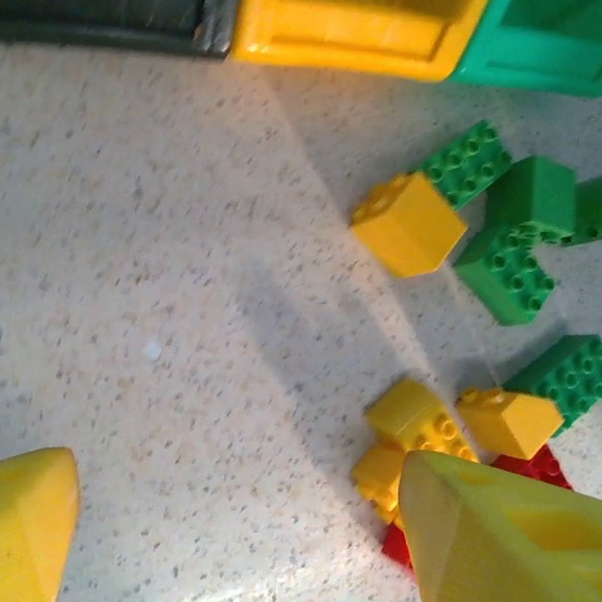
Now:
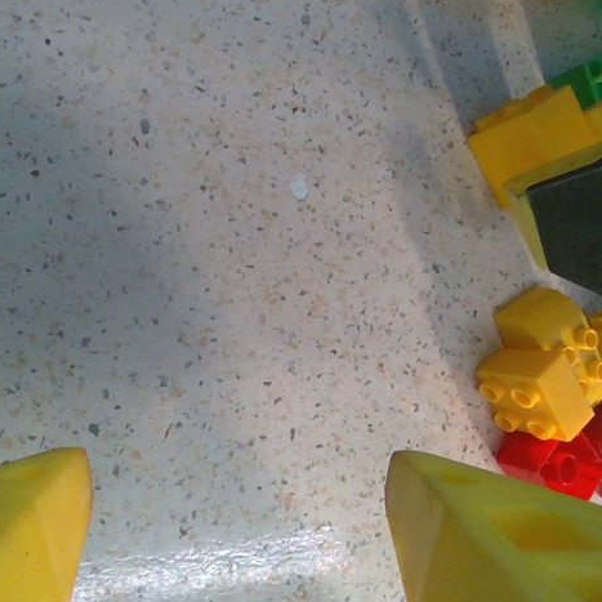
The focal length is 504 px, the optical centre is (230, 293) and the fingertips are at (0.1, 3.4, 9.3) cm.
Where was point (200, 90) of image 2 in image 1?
[44, 289]
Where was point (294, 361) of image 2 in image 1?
[168, 507]
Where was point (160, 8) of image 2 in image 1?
out of view
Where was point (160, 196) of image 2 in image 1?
[20, 393]
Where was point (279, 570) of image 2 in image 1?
out of view
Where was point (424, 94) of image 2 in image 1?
[266, 228]
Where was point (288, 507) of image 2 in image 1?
out of view
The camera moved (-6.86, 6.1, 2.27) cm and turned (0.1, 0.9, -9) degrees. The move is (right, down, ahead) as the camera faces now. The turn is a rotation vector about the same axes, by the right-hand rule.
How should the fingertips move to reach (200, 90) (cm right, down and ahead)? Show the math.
Same point in image 1: (44, 289)
Lens distortion: small
With the camera's turn undone = (44, 289) rotated by (-0.1, -0.9, 9) degrees = (38, 260)
Disparity in y = 260 - 90 = 170 px
Pixels from centre = 260 - 293 = -33 px
Depth = (focal length * move down - pixels from centre * move ahead) / disparity = (504 * 6.1 - (-33) * 2.27) / 170 = (3074.4 - (-74.91)) / 170 = 3149.31 / 170 = 18.5 cm
Right of the camera = (x - centre x) * depth / focal length = (200 - 230) * 18.5 / 504 = -1.1 cm
Down from the camera = (y - centre y) * depth / focal length = (90 - 293) * 18.5 / 504 = -7.5 cm
From the fingertips = (right, down, depth) - fingertips = (-1.1, -7.5, 18.5) - (0.1, 3.4, 9.3) = (-1.2, -10.9, 9.2) cm
If I closed now, would that point be between the fingertips? no
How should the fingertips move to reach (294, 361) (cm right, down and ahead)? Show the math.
Same point in image 1: (168, 507)
Lens distortion: small
With the camera's turn undone = (168, 507) rotated by (-0.1, -0.9, 9) degrees = (127, 496)
Disparity in x = 127 - 294 = -167 px
Pixels from centre = 127 - 230 = -103 px
Depth = (focal length * move right - pixels from centre * move ahead) / disparity = (504 * (-6.86) - (-103) * 2.27) / (-167) = (-3457.44 - (-233.81)) / (-167) = -3223.63 / (-167) = 19.3 cm
Right of the camera = (x - centre x) * depth / focal length = (294 - 230) * 19.3 / 504 = 2.5 cm
Down from the camera = (y - centre y) * depth / focal length = (361 - 293) * 19.3 / 504 = 2.6 cm
From the fingertips = (right, down, depth) - fingertips = (2.5, 2.6, 19.3) - (0.1, 3.4, 9.3) = (2.4, -0.8, 10.0) cm
If I closed now, would that point be between the fingertips? no
